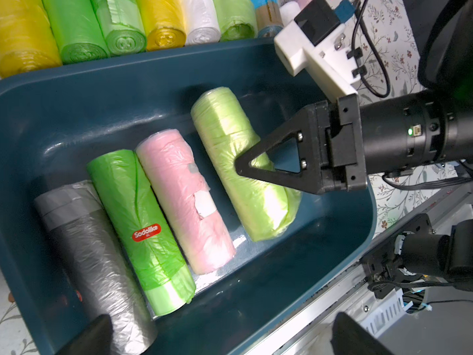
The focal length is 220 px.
Which sideways error, left or right from the camera's view, does the bright green roll @ (140, 223) have when the gripper is the reference? left
Would the left-right distance between the grey roll @ (95, 248) and the pink roll @ (184, 203) start shrinking if the grey roll @ (95, 248) rolled toward the right of the picture? yes
To get the pink roll @ (184, 203) sliding toward the grey roll @ (95, 248), which side of it do I hit, right or left, camera view? right
